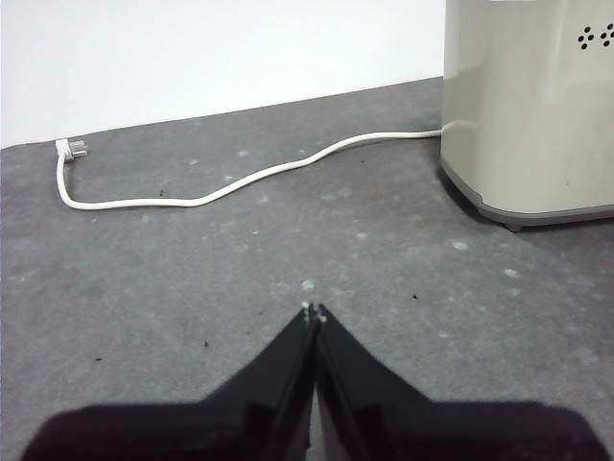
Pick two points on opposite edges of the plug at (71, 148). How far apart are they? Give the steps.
Real span ≈ 4.0 cm
Edges: (57, 151), (87, 146)
Apparent span = √((87 − 57)² + (151 − 146)²) = 30 px
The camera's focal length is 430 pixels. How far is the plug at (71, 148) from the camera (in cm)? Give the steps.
Depth = focal length × real span / apparent span = 430 × 4.0 / 30 = 57.3 cm
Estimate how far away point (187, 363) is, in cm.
27.4
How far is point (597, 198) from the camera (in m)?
0.318
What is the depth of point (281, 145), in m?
0.561
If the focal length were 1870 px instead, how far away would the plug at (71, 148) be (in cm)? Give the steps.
Depth = focal length × real span / apparent span = 1870 × 4.0 / 30 = 249.3 cm
